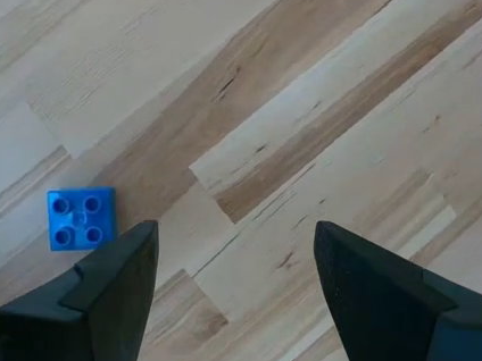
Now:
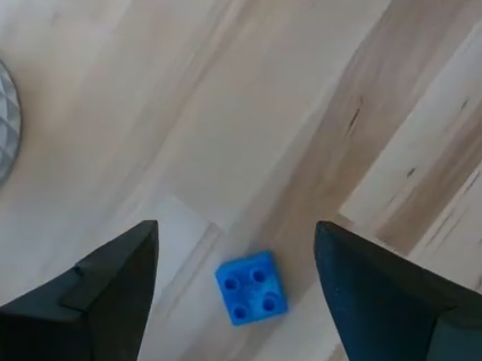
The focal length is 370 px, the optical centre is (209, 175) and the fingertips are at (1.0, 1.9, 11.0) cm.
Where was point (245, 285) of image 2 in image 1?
[74, 210]
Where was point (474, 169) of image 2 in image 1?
[310, 161]
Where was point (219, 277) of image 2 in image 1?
[50, 198]
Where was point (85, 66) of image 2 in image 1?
out of view
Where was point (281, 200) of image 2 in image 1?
[139, 141]
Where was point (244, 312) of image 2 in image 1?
[66, 238]
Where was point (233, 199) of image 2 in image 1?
[92, 127]
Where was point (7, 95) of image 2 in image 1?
out of view
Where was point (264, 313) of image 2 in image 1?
[86, 242]
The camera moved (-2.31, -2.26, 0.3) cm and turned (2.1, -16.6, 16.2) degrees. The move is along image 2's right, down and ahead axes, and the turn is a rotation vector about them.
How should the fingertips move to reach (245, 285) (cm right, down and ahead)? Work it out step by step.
In image 1: (74, 210)
Lens distortion: small
With the camera's turn undone = (74, 210) rotated by (-2.1, 16.6, -16.2) degrees = (201, 241)
Disparity in x = 201 - 245 = -44 px
Pixels from centre = 201 - 209 = -8 px
Depth = (focal length * move right - pixels from centre * move ahead) / disparity = (370 * (-2.31) - (-8) * 0.3) / (-44) = (-854.7 - (-2.4)) / (-44) = -852.3 / (-44) = 19.4 cm
Right of the camera = (x - centre x) * depth / focal length = (245 - 209) * 19.4 / 370 = 1.9 cm
Down from the camera = (y - centre y) * depth / focal length = (285 - 175) * 19.4 / 370 = 5.8 cm
Offset = (right, down, depth) - fingertips = (1.9, 5.8, 19.4) - (1.0, 1.9, 11.0) = (0.9, 3.9, 8.4) cm
If I closed now, would that point be between the fingertips? no
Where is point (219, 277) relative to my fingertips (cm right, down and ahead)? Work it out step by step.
In image 1: (50, 198)
Lens distortion: small
With the camera's turn undone = (50, 198) rotated by (-2.1, 16.6, -16.2) degrees = (177, 236)
Disparity in x = 177 - 219 = -42 px
Pixels from centre = 177 - 209 = -32 px
Depth = (focal length * move right - pixels from centre * move ahead) / disparity = (370 * (-2.31) - (-32) * 0.3) / (-42) = (-854.7 - (-9.6)) / (-42) = -845.1 / (-42) = 20.1 cm
Right of the camera = (x - centre x) * depth / focal length = (219 - 209) * 20.1 / 370 = 0.5 cm
Down from the camera = (y - centre y) * depth / focal length = (277 - 175) * 20.1 / 370 = 5.5 cm
Offset = (right, down, depth) - fingertips = (0.5, 5.5, 20.1) - (1.0, 1.9, 11.0) = (-0.5, 3.6, 9.1) cm
If I closed now, would that point be between the fingertips? no
